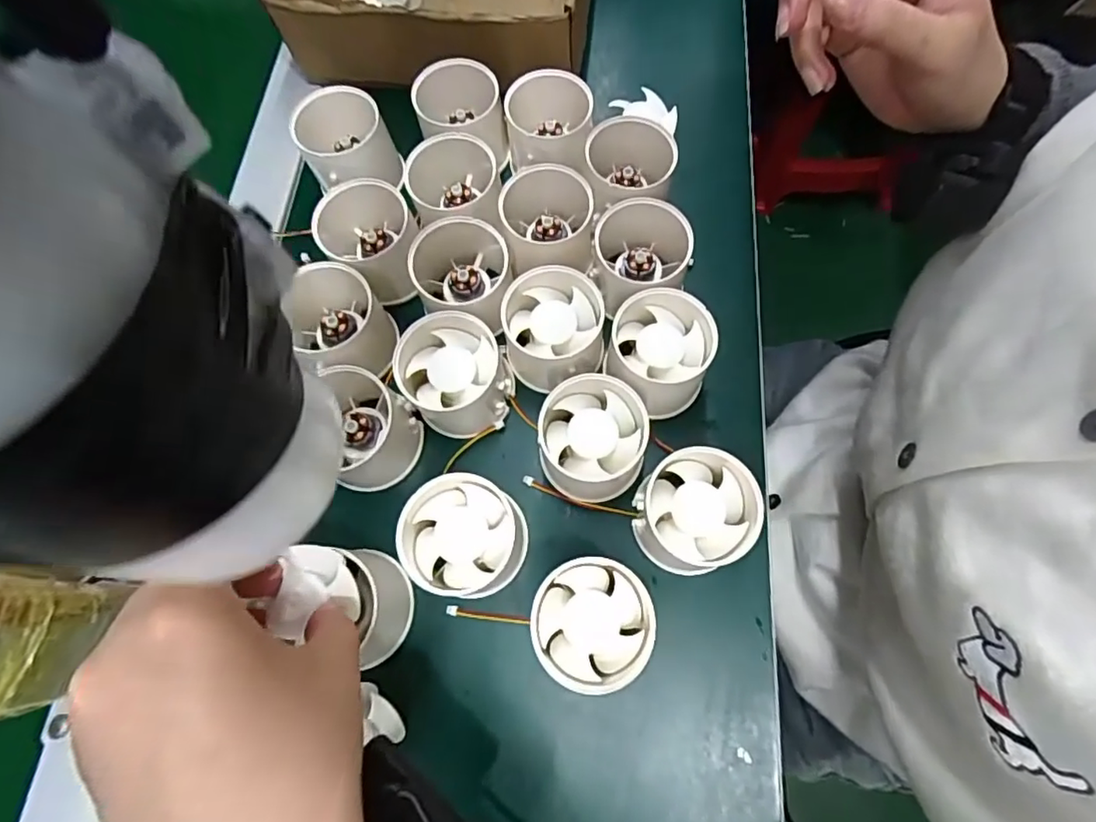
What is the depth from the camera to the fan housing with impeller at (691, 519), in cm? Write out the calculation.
Edges: (633, 506), (765, 506)
True size parallel to the image plane ≈ 6.3 cm
Size in the image = 765 − 633 = 132 px
Focal length ≈ 590 px
Distance from the camera = focal length × true size / size in the image = 590 × 6.3 / 132 = 28.2 cm
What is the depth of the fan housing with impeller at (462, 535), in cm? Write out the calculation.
Edges: (395, 535), (528, 535)
True size parallel to the image plane ≈ 6.4 cm
Size in the image = 528 − 395 = 133 px
Distance from the camera = focal length × true size / size in the image = 590 × 6.4 / 133 = 28.4 cm
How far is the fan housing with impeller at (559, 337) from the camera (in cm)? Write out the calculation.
Edges: (545, 265), (545, 394)
True size parallel to the image plane ≈ 6.9 cm
Size in the image = 394 − 265 = 129 px
Distance from the camera = focal length × true size / size in the image = 590 × 6.9 / 129 = 31.6 cm
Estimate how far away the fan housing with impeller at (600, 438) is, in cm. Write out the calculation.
Edges: (592, 373), (593, 503)
True size parallel to the image plane ≈ 6.6 cm
Size in the image = √((593 − 592)² + (503 − 373)²) = 130 px
Distance from the camera = focal length × true size / size in the image = 590 × 6.6 / 130 = 30.0 cm
